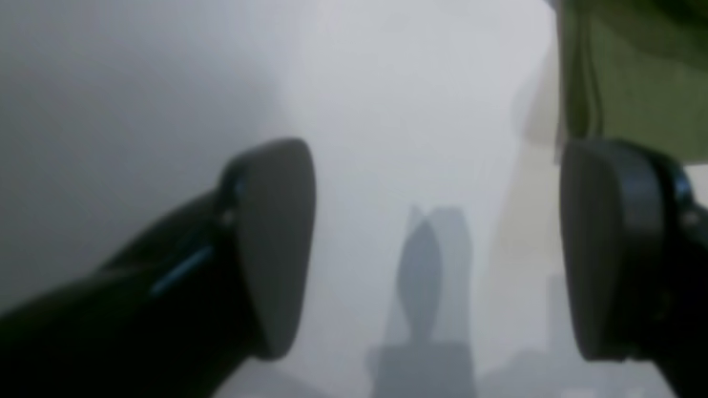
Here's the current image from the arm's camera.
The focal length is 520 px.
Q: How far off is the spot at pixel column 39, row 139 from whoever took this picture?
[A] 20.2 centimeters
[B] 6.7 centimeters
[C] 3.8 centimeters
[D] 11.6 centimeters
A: A
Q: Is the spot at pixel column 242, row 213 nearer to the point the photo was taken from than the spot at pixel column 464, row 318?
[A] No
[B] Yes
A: B
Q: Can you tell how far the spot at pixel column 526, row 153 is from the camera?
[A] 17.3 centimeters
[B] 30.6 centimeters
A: A
